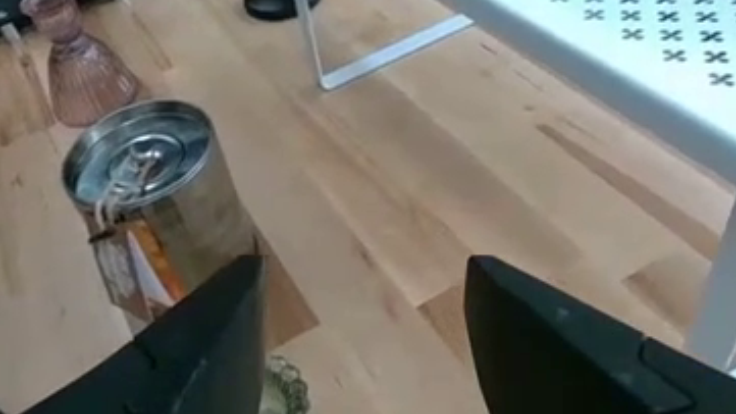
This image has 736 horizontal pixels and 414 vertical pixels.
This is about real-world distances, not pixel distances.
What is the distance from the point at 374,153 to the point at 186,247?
0.152 metres

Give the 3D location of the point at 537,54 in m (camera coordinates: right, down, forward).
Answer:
(0.059, -0.054, 0.233)

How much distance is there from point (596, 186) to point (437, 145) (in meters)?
0.097

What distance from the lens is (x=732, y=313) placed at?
8.39 inches

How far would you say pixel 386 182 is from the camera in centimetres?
40.3

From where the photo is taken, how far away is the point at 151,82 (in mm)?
509

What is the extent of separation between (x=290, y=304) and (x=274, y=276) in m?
0.023

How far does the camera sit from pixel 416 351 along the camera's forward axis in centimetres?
32.4

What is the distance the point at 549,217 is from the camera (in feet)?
1.219

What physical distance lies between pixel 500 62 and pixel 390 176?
13.4 centimetres

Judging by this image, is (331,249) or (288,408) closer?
(288,408)

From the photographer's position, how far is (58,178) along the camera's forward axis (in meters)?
0.442

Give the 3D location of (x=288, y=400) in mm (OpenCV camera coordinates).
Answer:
(-26, 63, 217)

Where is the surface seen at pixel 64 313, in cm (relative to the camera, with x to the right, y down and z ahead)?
(-17.2, 6.0, 36.2)

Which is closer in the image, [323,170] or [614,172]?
[614,172]

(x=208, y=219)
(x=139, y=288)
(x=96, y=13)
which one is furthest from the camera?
(x=96, y=13)

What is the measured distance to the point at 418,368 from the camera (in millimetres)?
318

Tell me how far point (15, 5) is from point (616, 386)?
0.655 m

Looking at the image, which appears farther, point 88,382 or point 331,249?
point 331,249

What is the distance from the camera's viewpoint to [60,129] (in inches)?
18.91

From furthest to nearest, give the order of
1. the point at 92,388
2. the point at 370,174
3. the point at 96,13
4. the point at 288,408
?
1. the point at 96,13
2. the point at 370,174
3. the point at 288,408
4. the point at 92,388

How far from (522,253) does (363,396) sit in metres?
0.114

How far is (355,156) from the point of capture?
423 millimetres
